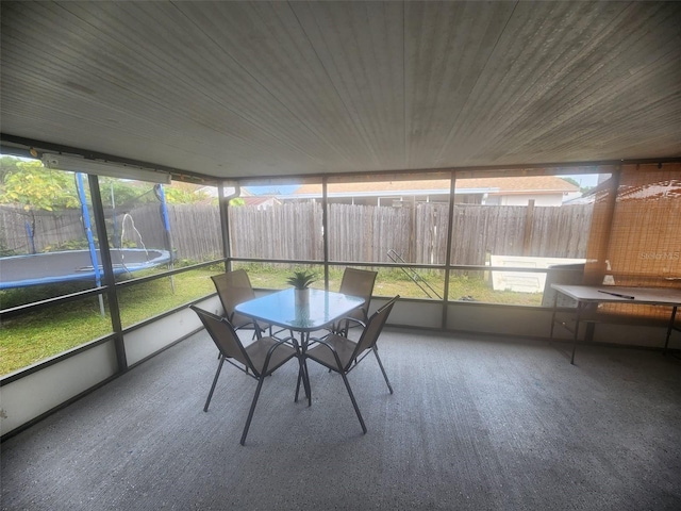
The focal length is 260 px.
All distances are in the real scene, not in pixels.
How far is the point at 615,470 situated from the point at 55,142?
15.5ft

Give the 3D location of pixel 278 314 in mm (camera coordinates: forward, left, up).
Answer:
(2375, 576, -546)

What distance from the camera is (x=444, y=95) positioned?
137 centimetres

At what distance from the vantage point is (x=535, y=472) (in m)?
1.63

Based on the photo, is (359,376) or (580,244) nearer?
(359,376)

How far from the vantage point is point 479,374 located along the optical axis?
2648mm

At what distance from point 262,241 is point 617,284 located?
484cm

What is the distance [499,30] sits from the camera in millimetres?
891

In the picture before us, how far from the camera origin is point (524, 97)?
139 centimetres

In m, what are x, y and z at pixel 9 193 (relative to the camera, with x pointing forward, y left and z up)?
(2.21, 2.85, 0.54)

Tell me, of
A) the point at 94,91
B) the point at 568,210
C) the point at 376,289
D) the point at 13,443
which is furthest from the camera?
the point at 376,289

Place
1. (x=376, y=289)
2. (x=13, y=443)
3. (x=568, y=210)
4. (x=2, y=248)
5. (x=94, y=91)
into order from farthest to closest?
(x=376, y=289)
(x=568, y=210)
(x=2, y=248)
(x=13, y=443)
(x=94, y=91)

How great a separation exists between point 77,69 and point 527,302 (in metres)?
4.54

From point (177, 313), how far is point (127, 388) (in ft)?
3.41

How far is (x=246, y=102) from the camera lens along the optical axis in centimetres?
145

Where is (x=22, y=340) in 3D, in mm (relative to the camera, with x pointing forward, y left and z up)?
(3070, 3799, -1012)

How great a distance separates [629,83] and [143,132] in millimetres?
2965

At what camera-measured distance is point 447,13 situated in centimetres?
81

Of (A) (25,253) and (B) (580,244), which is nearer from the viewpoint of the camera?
(A) (25,253)

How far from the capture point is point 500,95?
136 centimetres

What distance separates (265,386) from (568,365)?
10.5 ft

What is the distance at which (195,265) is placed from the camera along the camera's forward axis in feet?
12.6

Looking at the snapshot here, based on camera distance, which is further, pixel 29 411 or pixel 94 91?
pixel 29 411
